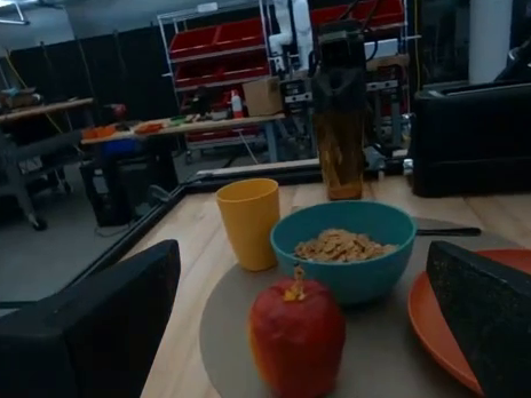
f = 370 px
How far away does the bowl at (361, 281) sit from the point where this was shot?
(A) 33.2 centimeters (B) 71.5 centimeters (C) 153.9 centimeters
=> (A) 33.2 centimeters
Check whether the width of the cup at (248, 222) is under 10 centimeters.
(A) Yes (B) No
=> (A) Yes
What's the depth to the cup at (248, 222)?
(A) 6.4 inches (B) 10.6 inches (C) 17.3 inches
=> (C) 17.3 inches
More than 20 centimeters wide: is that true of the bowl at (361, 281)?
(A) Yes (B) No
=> (B) No
